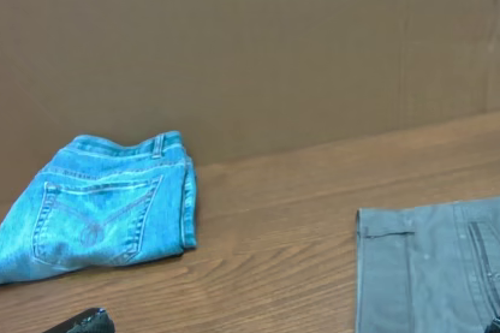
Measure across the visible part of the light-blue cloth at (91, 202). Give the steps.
Physical size ≈ 21.8 cm
Endpoints: (6, 216), (195, 186)
Size in the image = √((195 - 6)² + (216 - 186)²) = 191 px
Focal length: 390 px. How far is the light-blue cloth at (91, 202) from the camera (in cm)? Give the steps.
Depth = focal length · physical size / size in the image = 390 · 21.8 / 191 = 44.5 cm
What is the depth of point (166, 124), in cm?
57.7
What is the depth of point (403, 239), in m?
0.388
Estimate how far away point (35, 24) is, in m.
0.486
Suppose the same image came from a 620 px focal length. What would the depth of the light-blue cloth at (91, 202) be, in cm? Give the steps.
Depth = focal length · physical size / size in the image = 620 · 21.8 / 191 = 70.8 cm
